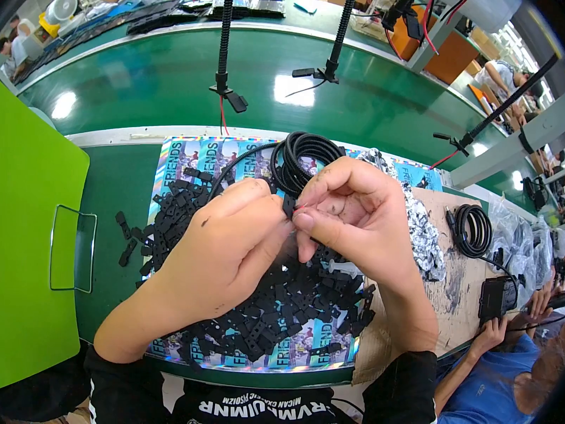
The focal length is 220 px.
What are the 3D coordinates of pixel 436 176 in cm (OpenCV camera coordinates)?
(35.7, -8.2, 40.4)

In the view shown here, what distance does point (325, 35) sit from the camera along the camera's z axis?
491mm

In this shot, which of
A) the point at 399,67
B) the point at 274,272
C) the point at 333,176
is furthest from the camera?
the point at 399,67

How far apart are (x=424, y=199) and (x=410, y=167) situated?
72mm

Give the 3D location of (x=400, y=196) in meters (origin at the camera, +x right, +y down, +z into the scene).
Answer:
(0.087, -0.011, 0.142)

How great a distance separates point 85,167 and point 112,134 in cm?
9.1

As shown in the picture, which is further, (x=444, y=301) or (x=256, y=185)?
(x=444, y=301)

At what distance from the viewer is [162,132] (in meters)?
0.342

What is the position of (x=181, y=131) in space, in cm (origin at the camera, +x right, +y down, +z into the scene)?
(-18.3, -14.8, 34.7)

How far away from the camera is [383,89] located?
2.292ft

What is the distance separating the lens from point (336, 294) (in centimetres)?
31.2

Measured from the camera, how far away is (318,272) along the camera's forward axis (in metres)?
0.313

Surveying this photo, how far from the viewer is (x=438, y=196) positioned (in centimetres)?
38.1

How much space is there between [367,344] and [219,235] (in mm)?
331

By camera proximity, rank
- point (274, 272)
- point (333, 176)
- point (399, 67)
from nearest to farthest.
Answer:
point (333, 176) < point (274, 272) < point (399, 67)

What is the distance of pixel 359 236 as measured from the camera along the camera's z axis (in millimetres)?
139

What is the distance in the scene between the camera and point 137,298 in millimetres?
161

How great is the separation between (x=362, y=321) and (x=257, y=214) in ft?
0.947

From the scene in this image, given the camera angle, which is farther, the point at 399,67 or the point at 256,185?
the point at 399,67

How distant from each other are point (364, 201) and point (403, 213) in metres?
0.032

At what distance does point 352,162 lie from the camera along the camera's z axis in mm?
139

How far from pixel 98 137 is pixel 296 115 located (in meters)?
1.743

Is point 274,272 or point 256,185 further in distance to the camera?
point 274,272
